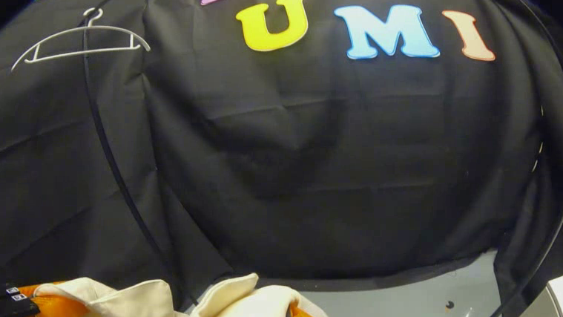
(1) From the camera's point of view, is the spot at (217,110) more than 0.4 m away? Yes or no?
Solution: Yes
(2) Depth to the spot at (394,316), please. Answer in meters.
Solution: 0.62 m
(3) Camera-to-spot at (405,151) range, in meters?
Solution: 0.74 m
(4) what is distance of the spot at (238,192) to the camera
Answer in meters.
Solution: 0.87 m
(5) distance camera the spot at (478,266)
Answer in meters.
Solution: 0.69 m
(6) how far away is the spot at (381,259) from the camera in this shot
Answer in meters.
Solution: 0.84 m
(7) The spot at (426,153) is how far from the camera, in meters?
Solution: 0.73 m
